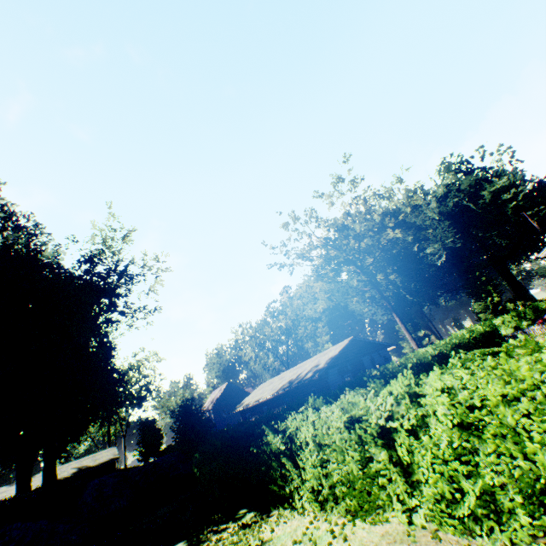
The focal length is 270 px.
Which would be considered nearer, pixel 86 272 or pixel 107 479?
pixel 107 479

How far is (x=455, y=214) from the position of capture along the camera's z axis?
58.7 metres

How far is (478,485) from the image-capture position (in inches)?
166

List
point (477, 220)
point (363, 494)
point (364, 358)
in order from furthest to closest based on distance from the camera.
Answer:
point (477, 220)
point (364, 358)
point (363, 494)

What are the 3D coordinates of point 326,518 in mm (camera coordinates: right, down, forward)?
(1285, 5910, 6578)

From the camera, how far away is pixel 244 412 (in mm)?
38000

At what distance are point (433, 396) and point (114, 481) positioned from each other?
21.2 metres

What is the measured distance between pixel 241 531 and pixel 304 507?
204cm

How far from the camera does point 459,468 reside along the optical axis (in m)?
4.43

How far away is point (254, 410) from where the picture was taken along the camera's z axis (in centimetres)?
3569

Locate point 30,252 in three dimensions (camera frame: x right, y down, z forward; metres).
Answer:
(-23.87, -1.97, 26.84)

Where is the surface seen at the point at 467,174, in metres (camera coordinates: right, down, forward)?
(40.70, -20.57, 57.00)

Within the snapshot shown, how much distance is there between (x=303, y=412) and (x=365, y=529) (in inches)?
184

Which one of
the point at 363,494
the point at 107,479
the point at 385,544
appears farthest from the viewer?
the point at 107,479

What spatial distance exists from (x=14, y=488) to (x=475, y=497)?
204 feet

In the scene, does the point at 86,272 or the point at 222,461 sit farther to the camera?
the point at 86,272

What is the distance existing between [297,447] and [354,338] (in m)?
22.3

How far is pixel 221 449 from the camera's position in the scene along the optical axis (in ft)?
34.7

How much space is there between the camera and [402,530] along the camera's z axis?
16.9 feet

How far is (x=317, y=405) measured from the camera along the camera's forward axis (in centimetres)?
905

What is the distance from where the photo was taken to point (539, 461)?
145 inches

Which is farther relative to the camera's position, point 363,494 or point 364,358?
point 364,358

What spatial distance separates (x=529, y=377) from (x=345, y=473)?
4374 millimetres
